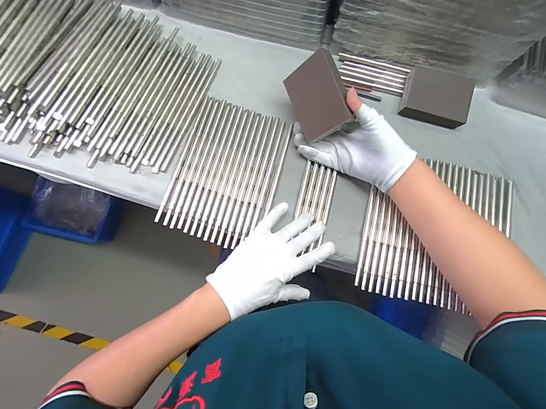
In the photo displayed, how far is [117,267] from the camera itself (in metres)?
1.057

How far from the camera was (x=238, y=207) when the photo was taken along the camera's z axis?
0.350 m

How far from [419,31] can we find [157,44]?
407 millimetres

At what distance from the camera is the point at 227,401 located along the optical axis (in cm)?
18.1

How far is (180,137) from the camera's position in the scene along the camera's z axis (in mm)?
371

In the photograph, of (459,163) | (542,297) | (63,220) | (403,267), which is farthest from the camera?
(63,220)

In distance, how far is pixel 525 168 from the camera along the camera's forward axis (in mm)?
380

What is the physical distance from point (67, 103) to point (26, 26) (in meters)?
0.135

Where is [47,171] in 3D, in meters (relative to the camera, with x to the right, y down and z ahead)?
(-0.333, -0.049, 0.359)

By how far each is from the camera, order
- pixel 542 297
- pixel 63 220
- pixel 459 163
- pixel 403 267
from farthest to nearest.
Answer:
pixel 63 220, pixel 459 163, pixel 403 267, pixel 542 297

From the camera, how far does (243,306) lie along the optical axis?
0.277m

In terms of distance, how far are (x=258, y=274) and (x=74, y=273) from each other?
1.090 metres

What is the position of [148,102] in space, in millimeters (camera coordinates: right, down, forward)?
(-190, -156, 370)

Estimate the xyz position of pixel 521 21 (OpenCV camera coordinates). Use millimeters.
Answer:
(326, -240, 319)

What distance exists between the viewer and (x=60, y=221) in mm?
927

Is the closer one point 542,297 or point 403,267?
point 542,297

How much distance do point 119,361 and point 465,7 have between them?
0.595 m

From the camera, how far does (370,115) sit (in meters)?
0.295

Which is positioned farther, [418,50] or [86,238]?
[86,238]

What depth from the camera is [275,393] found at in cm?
17.9

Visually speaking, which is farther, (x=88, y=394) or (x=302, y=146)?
(x=302, y=146)

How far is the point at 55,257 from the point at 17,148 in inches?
33.73

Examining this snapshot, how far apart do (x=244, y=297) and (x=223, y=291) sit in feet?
0.080
